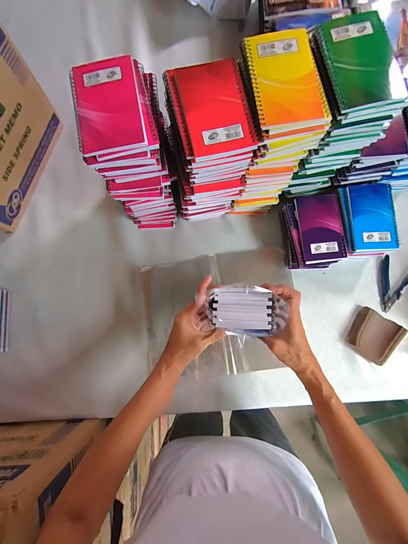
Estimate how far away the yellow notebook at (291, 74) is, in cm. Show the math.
Edge pixels: (273, 32), (297, 129)
Real size ≈ 12.6 cm
Apparent size = sqrt((297 - 273)^2 + (129 - 32)^2) = 100 px
Focal length ≈ 230 px
Distance = focal length * real size / apparent size = 230 * 12.6 / 100 = 29.0 cm
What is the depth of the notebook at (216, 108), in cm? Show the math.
Edge pixels: (199, 64), (222, 155)
Real size ≈ 12.1 cm
Apparent size = sqrt((222 - 199)^2 + (155 - 64)^2) = 94 px
Distance = focal length * real size / apparent size = 230 * 12.1 / 94 = 29.6 cm
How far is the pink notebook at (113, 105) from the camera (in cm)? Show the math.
Edge pixels: (99, 60), (114, 152)
Real size ≈ 12.2 cm
Apparent size = sqrt((114 - 99)^2 + (152 - 60)^2) = 93 px
Distance = focal length * real size / apparent size = 230 * 12.2 / 93 = 30.2 cm
